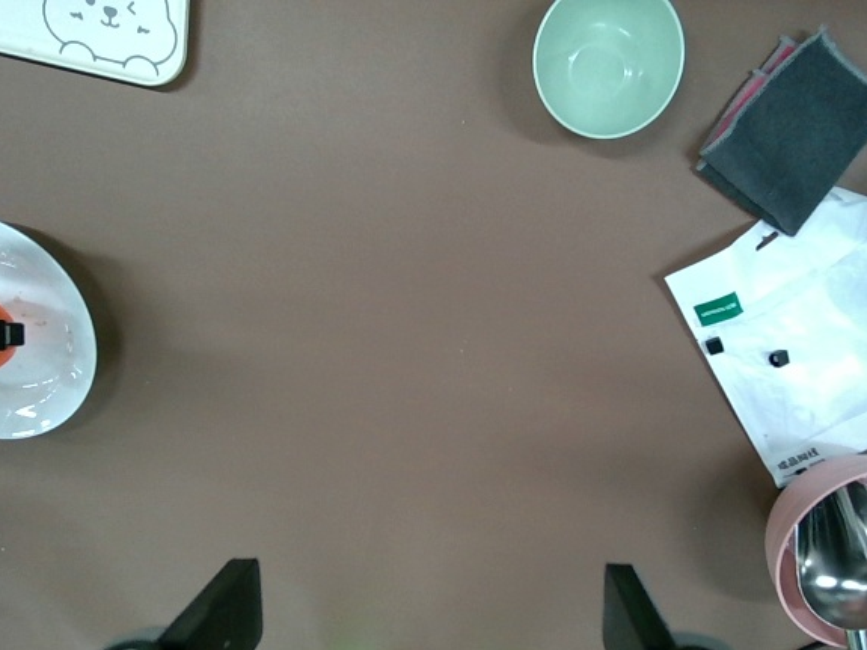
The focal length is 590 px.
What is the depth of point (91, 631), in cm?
69.4
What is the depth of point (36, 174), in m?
0.549
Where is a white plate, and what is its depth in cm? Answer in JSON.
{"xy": [44, 383], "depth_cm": 59.3}
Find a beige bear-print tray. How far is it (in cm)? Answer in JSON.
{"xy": [131, 41], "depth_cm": 51.2}
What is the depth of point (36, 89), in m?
0.528
